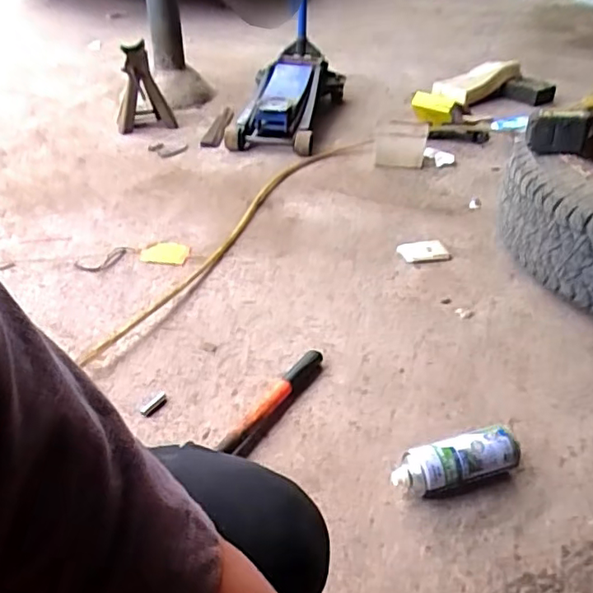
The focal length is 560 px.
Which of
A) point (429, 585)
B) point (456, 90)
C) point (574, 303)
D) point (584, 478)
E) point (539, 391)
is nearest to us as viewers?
point (429, 585)

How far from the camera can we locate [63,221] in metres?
1.409

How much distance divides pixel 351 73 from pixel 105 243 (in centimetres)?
130.0

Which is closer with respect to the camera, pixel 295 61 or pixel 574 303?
pixel 574 303

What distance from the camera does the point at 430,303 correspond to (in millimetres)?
1136

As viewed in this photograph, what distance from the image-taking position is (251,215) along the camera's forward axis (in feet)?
4.603

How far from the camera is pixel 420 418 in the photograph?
2.953ft

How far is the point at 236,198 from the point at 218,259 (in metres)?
0.272

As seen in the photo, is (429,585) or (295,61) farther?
(295,61)

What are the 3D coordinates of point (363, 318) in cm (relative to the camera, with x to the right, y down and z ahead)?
(13.1, 4.2, 109.5)

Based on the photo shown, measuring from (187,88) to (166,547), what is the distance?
1.917m

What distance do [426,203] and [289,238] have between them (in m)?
0.369

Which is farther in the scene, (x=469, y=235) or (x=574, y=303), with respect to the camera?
(x=469, y=235)

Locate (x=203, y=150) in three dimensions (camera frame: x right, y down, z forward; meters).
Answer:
(-0.278, -0.439, 1.690)

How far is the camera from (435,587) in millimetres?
700

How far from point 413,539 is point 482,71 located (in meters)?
1.624

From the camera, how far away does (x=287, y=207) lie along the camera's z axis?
145.5 cm

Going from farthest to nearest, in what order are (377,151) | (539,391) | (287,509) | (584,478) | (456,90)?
(456,90)
(377,151)
(539,391)
(584,478)
(287,509)

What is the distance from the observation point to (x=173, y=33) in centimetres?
193.8

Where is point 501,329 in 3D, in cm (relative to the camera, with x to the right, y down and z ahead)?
(38.9, 6.3, 106.5)

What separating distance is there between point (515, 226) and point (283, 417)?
2.049ft

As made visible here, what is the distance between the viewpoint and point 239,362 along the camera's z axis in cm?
100.6

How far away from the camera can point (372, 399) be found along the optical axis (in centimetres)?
93.6
